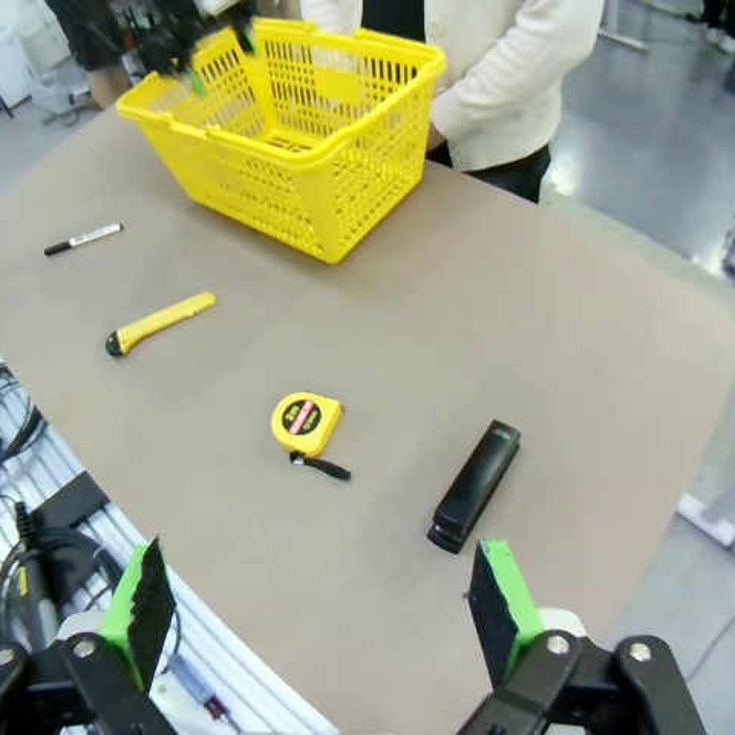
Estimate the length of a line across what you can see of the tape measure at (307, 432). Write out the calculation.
Physical span ~ 7.4 cm
Edges: (303, 392), (312, 466)
Span in pixels = sqrt((312 - 303)**2 + (466 - 392)**2) = 75 px
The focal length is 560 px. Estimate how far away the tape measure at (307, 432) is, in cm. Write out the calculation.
Distance from the camera = focal length * physical span / span in pixels = 560 * 7.4 / 75 = 55.3 cm
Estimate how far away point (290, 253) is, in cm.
67.5
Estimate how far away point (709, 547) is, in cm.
118.0
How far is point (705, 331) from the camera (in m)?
0.51
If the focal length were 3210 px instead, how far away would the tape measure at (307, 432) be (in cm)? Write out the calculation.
Distance from the camera = focal length * physical span / span in pixels = 3210 * 7.4 / 75 = 316.7 cm
